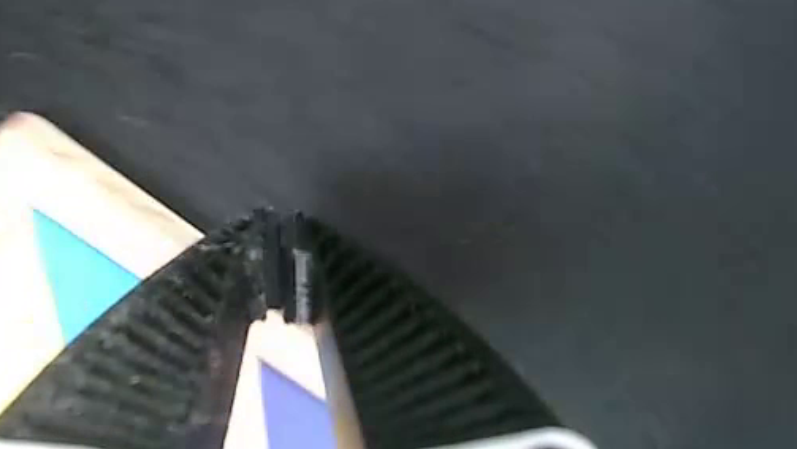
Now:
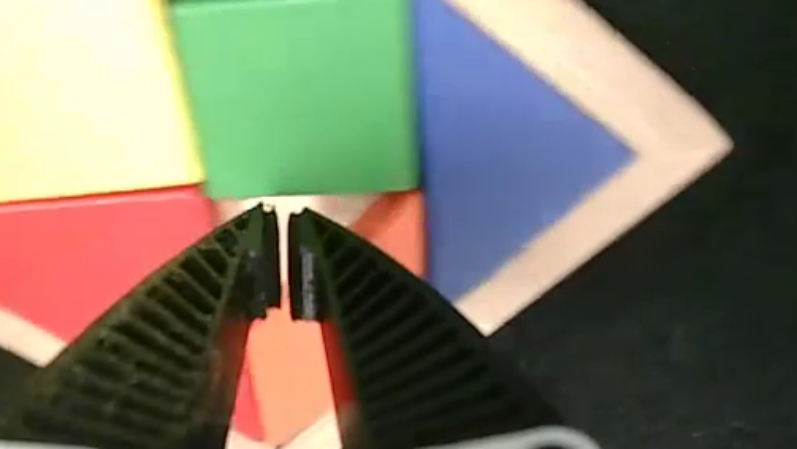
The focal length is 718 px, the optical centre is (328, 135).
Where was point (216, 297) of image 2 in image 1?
on the gripper
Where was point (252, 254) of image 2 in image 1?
on the gripper
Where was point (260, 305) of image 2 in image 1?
on the gripper
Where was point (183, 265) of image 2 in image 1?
on the gripper
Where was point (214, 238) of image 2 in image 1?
on the gripper
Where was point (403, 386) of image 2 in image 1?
on the gripper
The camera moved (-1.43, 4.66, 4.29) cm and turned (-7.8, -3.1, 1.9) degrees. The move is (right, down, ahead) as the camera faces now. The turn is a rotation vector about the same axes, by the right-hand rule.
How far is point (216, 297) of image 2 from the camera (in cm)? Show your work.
Same point in image 1: it moves with the camera, so can't triangulate
Depth ≈ 10.8 cm
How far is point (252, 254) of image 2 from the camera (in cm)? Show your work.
Same point in image 1: it moves with the camera, so can't triangulate
Depth ≈ 11.5 cm
